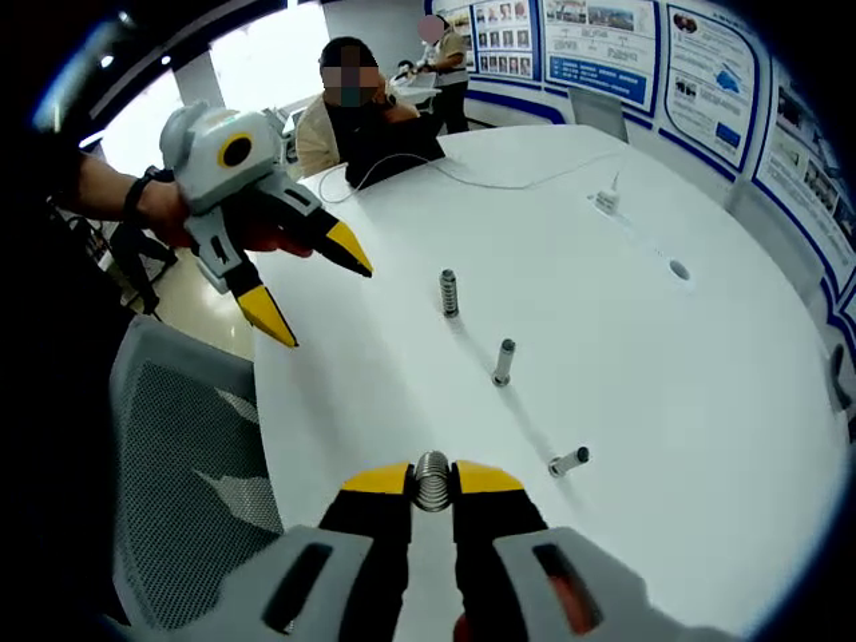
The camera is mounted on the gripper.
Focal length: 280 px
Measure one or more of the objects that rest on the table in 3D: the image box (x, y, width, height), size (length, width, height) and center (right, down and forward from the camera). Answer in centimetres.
1. metal bolt: [548, 447, 42, 30]; [1.4, 1.1, 5.8]; [10.0, 10.3, 16.7] cm
2. metal bolt: [492, 338, 24, 49]; [1.4, 1.2, 5.7]; [6.0, 3.8, 22.2] cm

